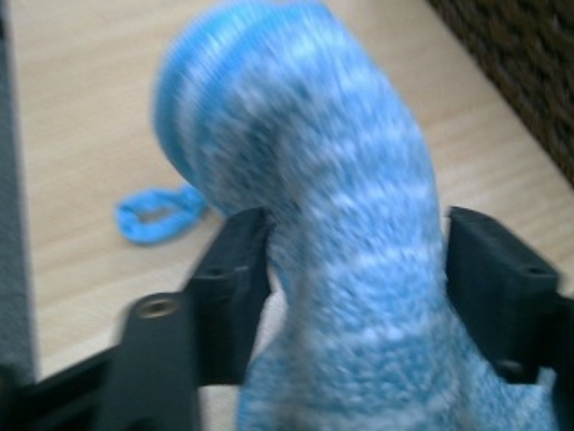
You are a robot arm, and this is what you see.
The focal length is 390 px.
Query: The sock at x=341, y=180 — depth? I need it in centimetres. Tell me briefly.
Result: Close to 7.5 cm.
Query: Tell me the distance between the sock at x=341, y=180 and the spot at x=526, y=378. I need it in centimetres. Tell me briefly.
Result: The distance is about 5.0 cm.
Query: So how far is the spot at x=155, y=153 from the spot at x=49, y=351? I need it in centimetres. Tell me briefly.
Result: roughly 8.8 cm
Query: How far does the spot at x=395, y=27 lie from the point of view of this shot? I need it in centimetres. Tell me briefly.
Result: Around 19.5 cm.
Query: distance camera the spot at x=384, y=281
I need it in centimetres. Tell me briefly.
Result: It's 7.2 cm away.
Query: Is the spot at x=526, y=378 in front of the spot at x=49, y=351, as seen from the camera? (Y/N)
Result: Y
